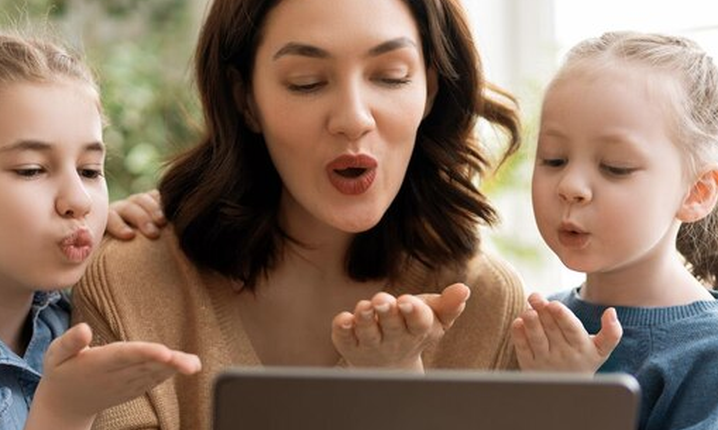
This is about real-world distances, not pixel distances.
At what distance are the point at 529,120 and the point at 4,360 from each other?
2.00 meters

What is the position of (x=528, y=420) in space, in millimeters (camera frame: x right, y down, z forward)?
(112, 136, 945)

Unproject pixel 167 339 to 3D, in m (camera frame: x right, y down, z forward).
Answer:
(-0.20, 0.13, 1.46)

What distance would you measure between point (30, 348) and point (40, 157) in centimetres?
20

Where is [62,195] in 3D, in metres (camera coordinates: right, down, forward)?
(-0.27, -0.02, 1.32)

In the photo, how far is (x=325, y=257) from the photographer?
1.58m

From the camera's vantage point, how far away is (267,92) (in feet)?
4.85

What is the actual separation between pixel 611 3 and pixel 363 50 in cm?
218

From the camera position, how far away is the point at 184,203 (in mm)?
1538

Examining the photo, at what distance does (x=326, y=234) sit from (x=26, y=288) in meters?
0.35

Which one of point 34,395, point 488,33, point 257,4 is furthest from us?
point 488,33

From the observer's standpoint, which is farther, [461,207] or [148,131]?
[148,131]

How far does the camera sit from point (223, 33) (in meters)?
1.53

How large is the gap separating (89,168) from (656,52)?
0.56 m

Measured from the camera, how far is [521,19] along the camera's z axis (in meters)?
3.63

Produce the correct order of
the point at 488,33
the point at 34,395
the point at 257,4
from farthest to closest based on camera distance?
the point at 488,33 → the point at 257,4 → the point at 34,395

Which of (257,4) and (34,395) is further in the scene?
(257,4)

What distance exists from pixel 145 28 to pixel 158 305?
2.68 m

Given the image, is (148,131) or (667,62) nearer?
(667,62)

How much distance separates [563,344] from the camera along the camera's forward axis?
1224 mm

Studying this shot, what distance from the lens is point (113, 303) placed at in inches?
56.8

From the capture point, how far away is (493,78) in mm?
3570

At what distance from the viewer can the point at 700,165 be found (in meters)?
1.42
